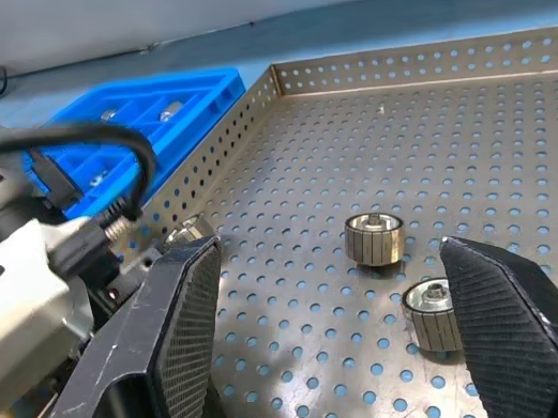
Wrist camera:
(1) Depth reading at pixel (x=449, y=32) (mm)? Digits only.
Solution: 463
(2) Compared with pixel (x=519, y=95), is pixel (x=267, y=287) closer to the camera? True or false?
Solution: True.
(3) Find the depth of pixel (x=516, y=306). (in mm) Digits only.
Solution: 71
(4) For this image, is pixel (x=471, y=238) less than 600 mm away from the camera? True or false?
Solution: True.
(5) Looking at this photo, what's the depth of pixel (x=372, y=254) (mm)? Digits only.
Solution: 246
(6) Taking depth into account, what's the distance between pixel (x=449, y=32) and pixel (x=372, y=254) (mm)? Digits only.
Solution: 337
